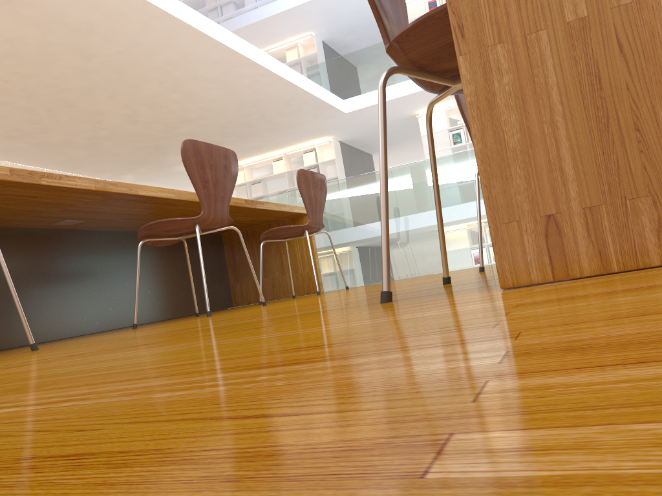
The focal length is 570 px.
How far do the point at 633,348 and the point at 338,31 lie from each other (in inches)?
451

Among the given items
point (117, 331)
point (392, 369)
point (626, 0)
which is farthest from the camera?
point (117, 331)

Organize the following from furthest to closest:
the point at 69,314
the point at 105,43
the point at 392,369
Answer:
the point at 105,43 → the point at 69,314 → the point at 392,369

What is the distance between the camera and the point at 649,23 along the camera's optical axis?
1.87 ft

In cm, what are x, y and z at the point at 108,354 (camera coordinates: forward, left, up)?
(70, 27, -13)

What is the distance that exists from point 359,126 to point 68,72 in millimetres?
5013

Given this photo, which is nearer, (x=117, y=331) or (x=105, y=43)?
(x=117, y=331)

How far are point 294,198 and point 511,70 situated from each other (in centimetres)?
357

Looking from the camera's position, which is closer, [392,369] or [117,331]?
[392,369]

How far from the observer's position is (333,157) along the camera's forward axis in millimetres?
10996

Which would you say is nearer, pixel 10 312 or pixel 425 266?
pixel 10 312

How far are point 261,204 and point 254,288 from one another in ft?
3.10

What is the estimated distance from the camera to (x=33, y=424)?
24cm

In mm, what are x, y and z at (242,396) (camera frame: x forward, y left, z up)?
(222, 34, -58)

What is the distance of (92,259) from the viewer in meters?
3.10

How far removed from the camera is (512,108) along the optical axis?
62 centimetres

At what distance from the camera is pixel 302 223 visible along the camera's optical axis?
4.01m

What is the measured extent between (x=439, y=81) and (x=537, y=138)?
0.37 m

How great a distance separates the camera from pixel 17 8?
17.6ft

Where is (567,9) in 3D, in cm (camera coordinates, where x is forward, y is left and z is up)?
(60, -25, 25)

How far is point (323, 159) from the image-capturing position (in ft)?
36.1

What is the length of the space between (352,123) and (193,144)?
26.0ft

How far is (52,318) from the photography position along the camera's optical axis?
2.81m
